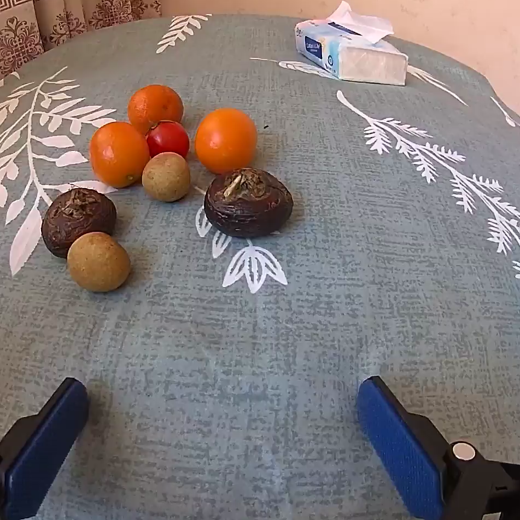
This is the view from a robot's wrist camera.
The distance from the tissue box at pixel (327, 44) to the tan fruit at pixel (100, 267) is 13in.
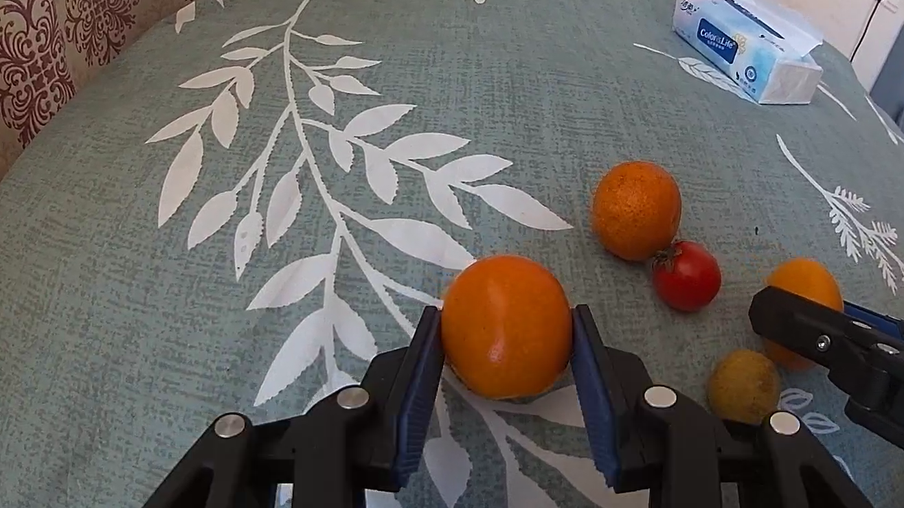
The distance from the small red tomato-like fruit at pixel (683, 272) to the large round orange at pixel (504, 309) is 3in.
